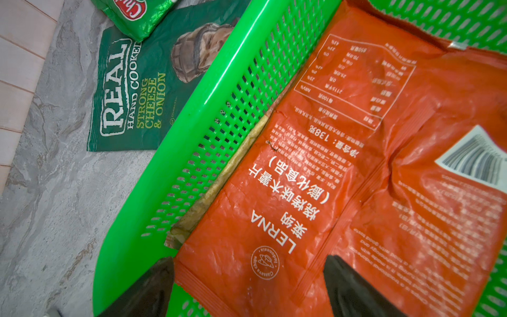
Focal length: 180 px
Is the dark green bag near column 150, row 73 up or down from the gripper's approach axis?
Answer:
up
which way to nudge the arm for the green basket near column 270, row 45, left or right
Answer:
right
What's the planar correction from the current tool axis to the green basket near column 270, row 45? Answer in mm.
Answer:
16 right / 101 up
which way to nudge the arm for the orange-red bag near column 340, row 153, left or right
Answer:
right
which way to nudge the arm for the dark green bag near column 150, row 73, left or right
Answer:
left
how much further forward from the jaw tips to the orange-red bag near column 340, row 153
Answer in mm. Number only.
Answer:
71
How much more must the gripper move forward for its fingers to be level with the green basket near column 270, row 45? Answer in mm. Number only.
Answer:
92
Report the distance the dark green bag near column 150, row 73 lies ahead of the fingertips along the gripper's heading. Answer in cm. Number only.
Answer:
20.9
